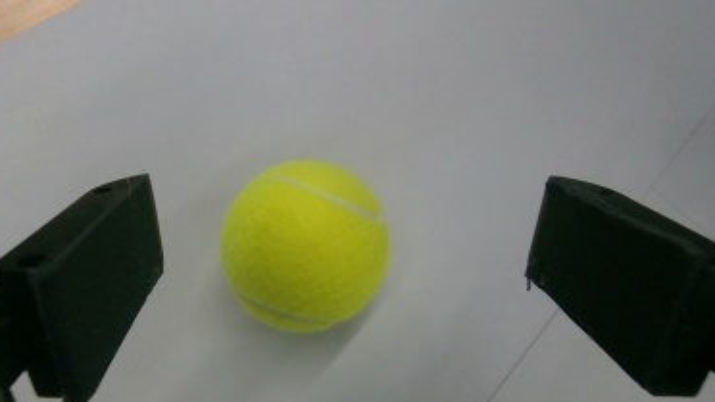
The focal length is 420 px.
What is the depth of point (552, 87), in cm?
25.8
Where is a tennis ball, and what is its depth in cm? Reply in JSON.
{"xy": [306, 237], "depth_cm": 13.6}
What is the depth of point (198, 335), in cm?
17.9
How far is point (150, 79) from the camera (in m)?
0.220
